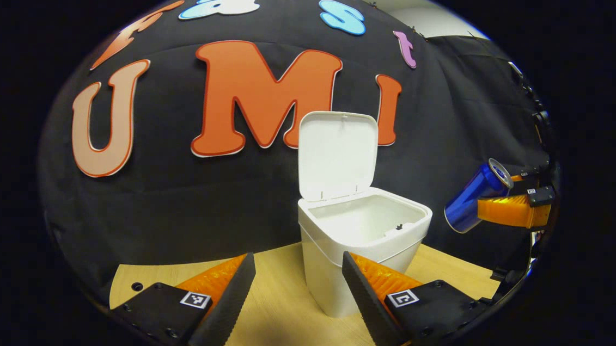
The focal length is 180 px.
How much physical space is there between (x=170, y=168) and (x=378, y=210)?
0.456 metres

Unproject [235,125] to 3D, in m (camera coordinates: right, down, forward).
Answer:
(-0.144, -0.110, 0.319)

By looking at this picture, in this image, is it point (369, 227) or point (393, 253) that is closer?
point (393, 253)

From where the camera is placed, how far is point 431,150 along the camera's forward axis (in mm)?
625

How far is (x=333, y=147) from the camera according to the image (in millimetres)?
335

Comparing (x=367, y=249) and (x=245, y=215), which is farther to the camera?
(x=245, y=215)

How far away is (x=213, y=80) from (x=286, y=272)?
0.568m

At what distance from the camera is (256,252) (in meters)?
0.457

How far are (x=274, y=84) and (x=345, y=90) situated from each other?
206mm

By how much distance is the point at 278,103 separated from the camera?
0.345m

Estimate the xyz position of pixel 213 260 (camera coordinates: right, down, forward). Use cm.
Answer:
(-26.5, 28.0, 38.0)

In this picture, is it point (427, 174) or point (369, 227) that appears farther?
point (427, 174)

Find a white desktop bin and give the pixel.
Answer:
(361,238)

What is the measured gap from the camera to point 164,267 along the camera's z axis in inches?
12.29

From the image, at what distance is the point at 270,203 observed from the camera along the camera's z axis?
0.412 meters

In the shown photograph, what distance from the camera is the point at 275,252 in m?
0.489

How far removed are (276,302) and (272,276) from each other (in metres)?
0.100

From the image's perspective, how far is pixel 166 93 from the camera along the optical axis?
0.220m

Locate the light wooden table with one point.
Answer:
[276,319]
